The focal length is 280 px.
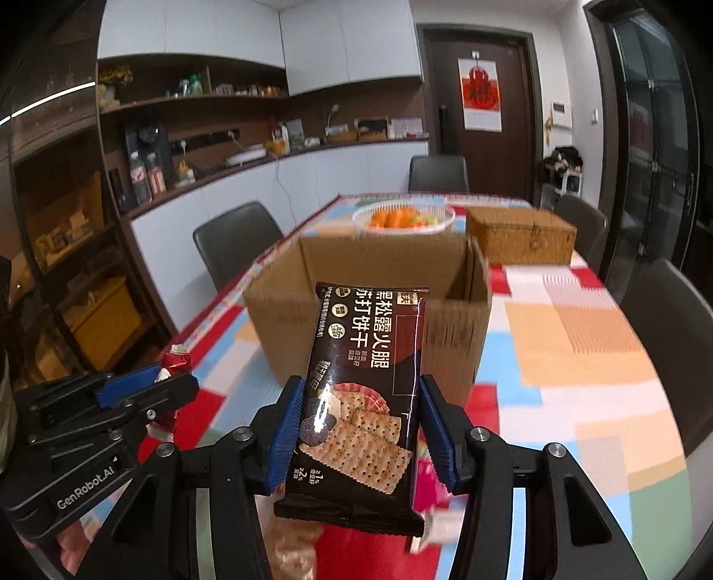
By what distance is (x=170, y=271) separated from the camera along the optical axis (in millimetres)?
891

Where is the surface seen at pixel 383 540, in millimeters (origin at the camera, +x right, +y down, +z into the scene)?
(20, 204, 176)

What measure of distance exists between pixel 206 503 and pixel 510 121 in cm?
270.2

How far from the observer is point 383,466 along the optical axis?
9.1 centimetres

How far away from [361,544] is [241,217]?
3.386 ft

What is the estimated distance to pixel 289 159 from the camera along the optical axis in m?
1.59

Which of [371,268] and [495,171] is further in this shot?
[495,171]

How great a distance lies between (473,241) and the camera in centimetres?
28.9

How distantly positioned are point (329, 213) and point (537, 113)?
1968 millimetres

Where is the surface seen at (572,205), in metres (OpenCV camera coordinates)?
(0.701, -0.337, 0.663)

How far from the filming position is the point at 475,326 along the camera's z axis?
0.657ft

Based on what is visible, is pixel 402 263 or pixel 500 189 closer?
pixel 402 263

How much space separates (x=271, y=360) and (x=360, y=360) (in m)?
0.22

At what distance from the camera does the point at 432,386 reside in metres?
0.10

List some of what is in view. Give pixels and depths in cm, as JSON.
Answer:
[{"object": "dark cracker packet", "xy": [363, 384], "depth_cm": 10.9}, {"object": "wicker box", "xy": [522, 234], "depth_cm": 48.8}]

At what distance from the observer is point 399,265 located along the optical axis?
0.34 m

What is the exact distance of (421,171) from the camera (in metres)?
1.55

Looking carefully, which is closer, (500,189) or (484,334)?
(484,334)
